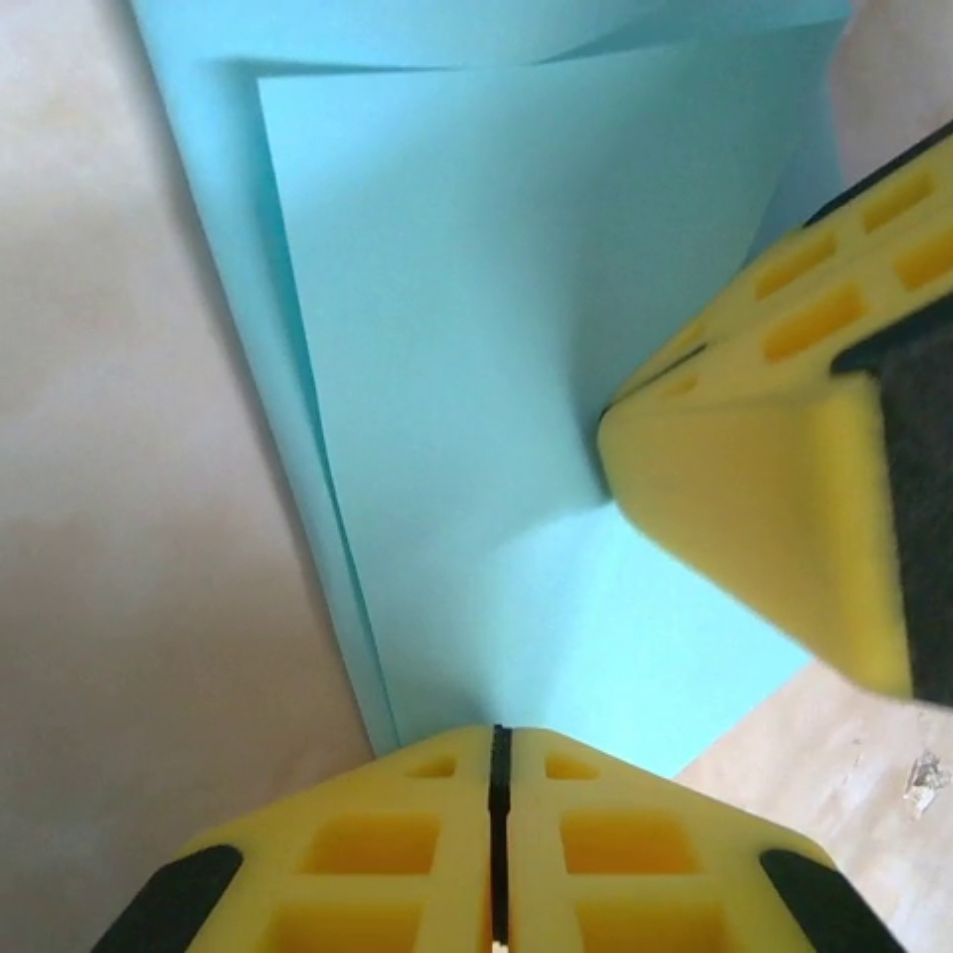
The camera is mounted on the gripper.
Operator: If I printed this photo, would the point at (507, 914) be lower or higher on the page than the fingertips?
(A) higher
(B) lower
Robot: B
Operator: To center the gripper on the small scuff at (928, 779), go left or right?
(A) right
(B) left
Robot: A
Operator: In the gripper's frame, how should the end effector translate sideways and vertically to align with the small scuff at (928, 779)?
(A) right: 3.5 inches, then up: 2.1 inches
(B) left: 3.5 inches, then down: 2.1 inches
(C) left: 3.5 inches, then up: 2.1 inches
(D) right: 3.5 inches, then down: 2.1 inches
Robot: D
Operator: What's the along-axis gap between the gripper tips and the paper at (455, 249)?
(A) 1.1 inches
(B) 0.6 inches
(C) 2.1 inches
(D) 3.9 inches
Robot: B
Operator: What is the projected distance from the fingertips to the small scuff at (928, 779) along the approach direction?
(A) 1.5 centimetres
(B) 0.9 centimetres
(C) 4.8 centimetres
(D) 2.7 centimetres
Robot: C
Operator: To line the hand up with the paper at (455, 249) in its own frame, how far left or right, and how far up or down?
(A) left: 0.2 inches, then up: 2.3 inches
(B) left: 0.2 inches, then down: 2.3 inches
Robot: A
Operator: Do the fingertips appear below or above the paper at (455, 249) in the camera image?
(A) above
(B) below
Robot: B
